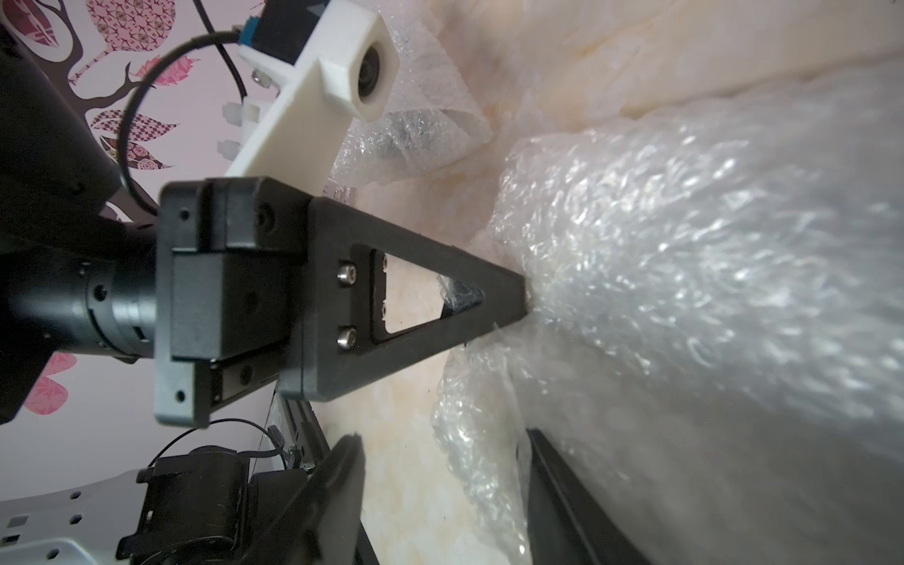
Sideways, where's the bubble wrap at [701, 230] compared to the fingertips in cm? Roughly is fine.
5 centimeters to the right
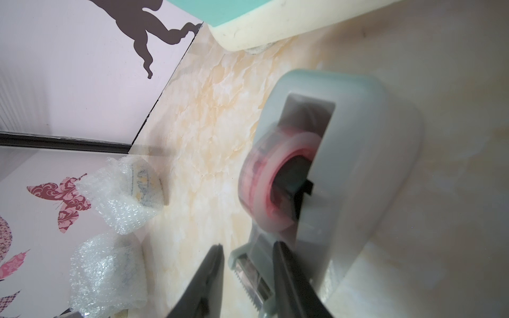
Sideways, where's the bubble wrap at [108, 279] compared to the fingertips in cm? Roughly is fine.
28 centimeters to the left
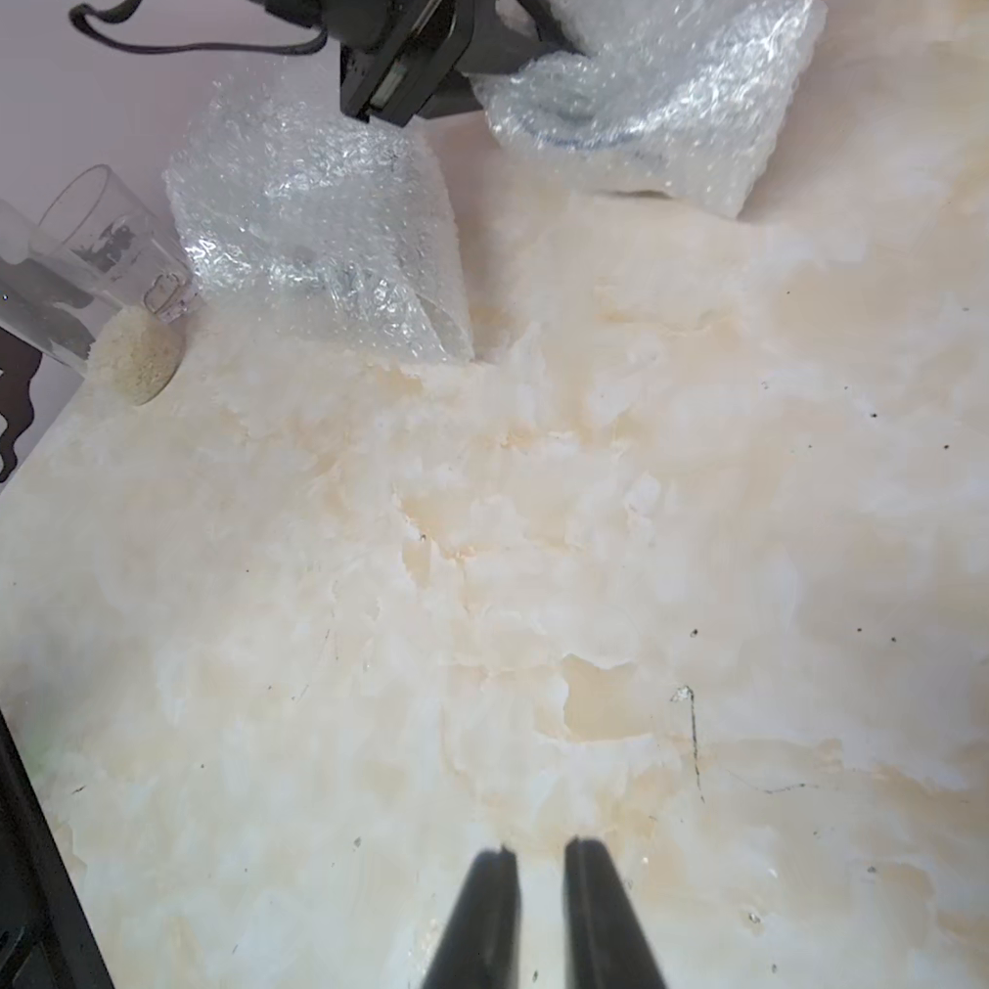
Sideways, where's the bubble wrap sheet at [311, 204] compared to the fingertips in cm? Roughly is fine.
12 centimeters to the left
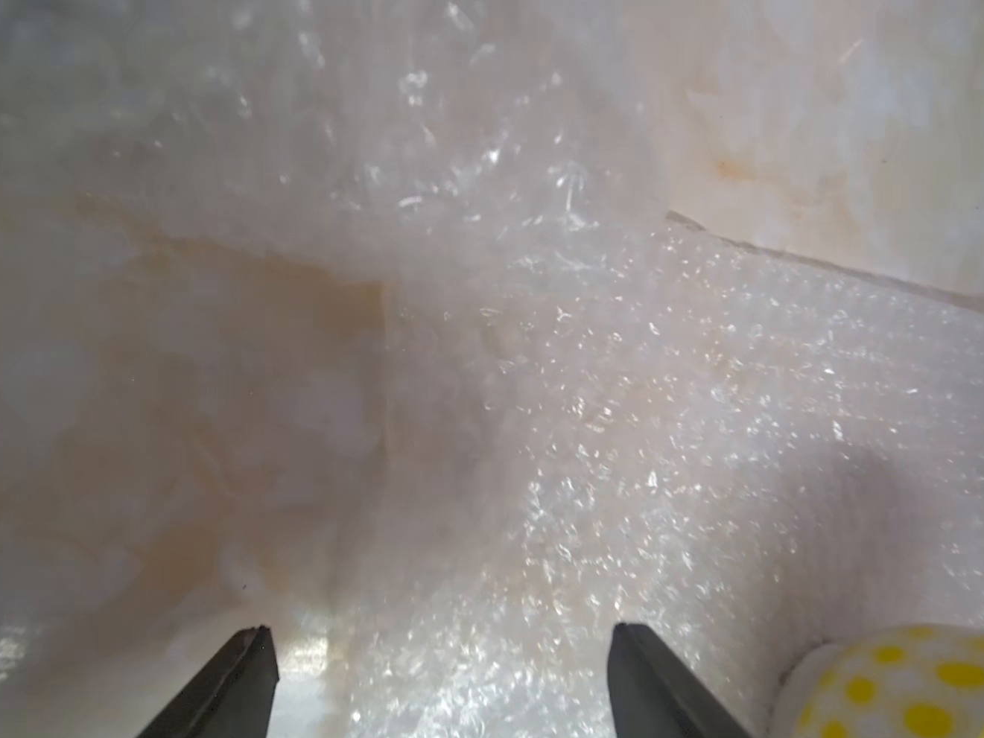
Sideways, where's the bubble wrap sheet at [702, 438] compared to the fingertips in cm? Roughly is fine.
8 centimeters to the right
